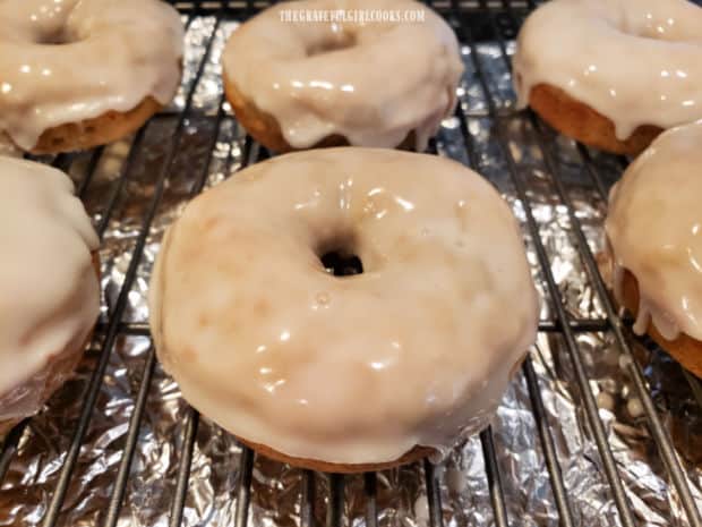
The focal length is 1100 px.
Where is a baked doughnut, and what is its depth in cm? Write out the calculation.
Location: (347, 328)
Edges: (150, 311), (537, 300)
Size in pixels = sqrt((537 - 150)^2 + (311 - 300)^2) = 387 px
Physical size: about 8.4 cm
Depth = focal length * physical size / size in pixels = 1100 * 8.4 / 387 = 23.9 cm
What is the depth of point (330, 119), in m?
0.301
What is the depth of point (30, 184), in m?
0.267
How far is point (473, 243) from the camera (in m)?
0.250
